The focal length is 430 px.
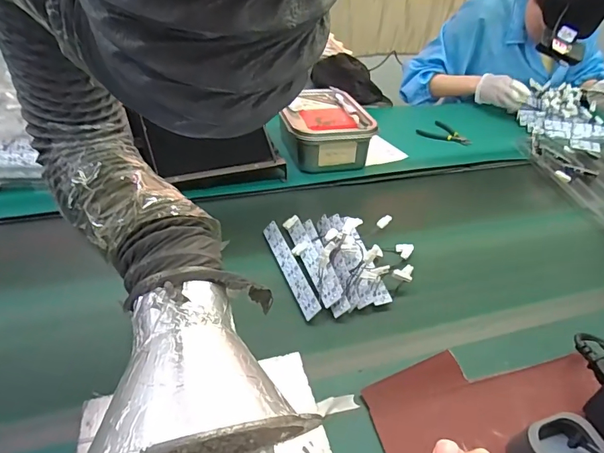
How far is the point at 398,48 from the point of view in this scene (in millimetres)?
2547

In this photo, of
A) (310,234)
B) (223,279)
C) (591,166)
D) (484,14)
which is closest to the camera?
(223,279)

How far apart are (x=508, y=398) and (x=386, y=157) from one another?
55.6 centimetres

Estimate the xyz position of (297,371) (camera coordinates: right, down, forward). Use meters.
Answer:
(-0.004, 0.156, 0.471)

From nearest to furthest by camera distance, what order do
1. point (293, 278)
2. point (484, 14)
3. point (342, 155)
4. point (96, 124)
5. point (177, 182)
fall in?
1. point (96, 124)
2. point (293, 278)
3. point (177, 182)
4. point (342, 155)
5. point (484, 14)

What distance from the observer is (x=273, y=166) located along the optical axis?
780mm

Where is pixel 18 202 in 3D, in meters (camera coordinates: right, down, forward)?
(-0.476, -0.041, 0.757)

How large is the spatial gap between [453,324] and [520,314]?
0.320ft

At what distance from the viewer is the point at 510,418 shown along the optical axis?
437mm

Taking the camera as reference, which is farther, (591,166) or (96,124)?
(591,166)

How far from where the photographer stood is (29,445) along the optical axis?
0.46 m

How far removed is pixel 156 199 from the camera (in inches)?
14.44

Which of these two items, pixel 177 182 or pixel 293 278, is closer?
pixel 293 278

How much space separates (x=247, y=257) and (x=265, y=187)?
0.648ft

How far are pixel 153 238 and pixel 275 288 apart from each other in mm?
255

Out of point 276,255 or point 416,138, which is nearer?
point 276,255

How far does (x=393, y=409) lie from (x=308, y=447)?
9.6 centimetres

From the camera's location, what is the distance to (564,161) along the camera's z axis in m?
0.91

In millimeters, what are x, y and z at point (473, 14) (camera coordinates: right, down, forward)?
(470, -579, 1167)

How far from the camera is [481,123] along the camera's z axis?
1.09 meters

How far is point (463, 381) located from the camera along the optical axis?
466mm

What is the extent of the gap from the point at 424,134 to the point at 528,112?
12.89 inches

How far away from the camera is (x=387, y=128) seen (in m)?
1.03
